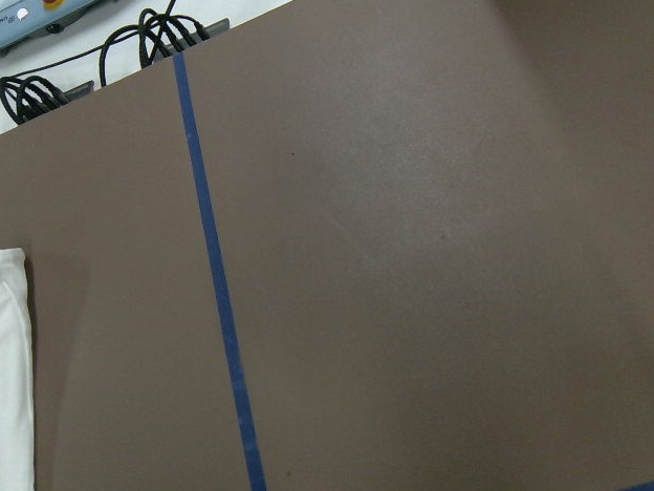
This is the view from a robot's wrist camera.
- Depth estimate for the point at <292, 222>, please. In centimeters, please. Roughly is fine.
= 34
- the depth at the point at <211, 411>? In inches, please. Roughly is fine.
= 13
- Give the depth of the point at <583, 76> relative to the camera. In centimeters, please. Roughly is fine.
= 32
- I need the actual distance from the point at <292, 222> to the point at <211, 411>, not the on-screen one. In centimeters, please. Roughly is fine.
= 14
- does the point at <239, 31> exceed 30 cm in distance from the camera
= Yes.
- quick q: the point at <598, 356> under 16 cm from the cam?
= No.
